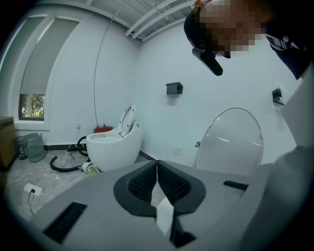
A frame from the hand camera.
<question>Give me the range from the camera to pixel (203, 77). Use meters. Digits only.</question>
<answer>0.660</answer>
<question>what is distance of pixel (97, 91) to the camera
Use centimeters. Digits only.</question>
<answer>107.6</answer>
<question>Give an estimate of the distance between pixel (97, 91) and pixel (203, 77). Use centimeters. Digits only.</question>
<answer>167.2</answer>
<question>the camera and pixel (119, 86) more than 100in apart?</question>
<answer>no</answer>
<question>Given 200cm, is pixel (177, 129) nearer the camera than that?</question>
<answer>yes</answer>
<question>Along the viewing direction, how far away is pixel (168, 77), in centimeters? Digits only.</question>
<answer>93.3</answer>
